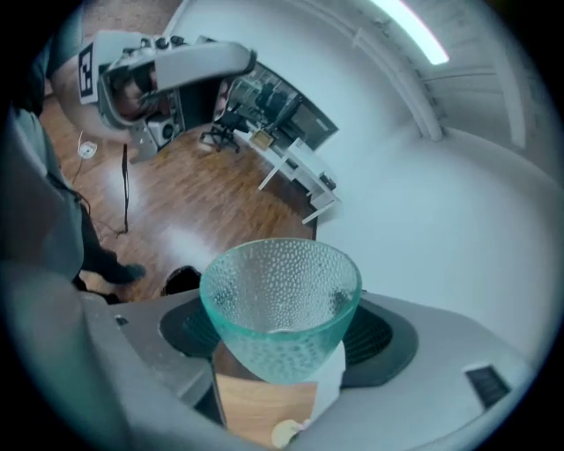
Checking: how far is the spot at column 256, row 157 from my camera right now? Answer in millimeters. 2402 mm
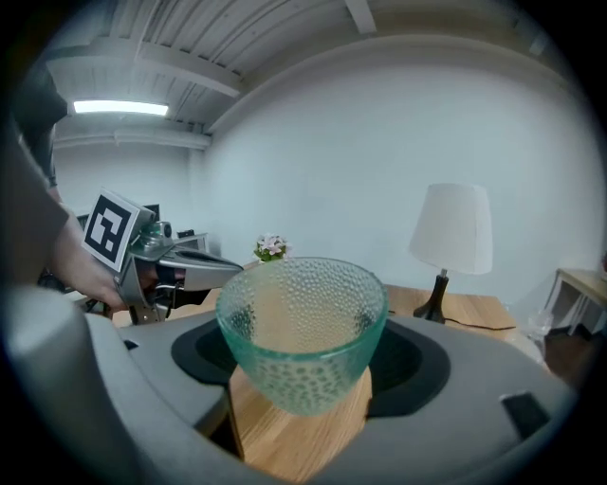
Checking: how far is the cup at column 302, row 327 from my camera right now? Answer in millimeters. 90 mm
